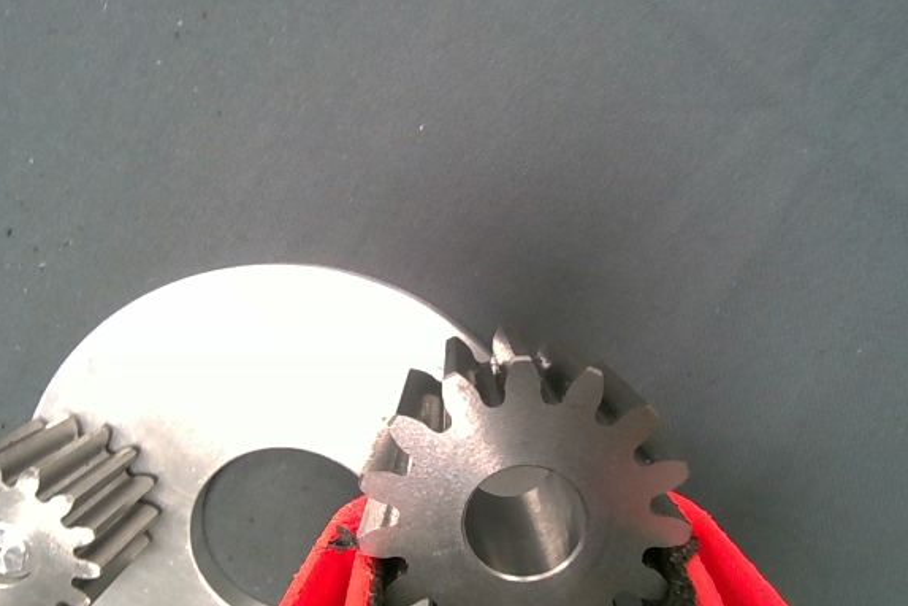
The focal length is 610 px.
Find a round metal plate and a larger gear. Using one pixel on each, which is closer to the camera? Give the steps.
Round metal plate: pixel (235, 360), depth ≈ 14.4 cm
Larger gear: pixel (495, 549), depth ≈ 8.2 cm
Depths: 8.2 < 14.4
Answer: larger gear
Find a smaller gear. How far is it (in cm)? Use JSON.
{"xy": [48, 517], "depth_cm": 12.4}
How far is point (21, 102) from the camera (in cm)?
13.8
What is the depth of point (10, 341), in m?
0.150
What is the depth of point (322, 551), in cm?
7.8
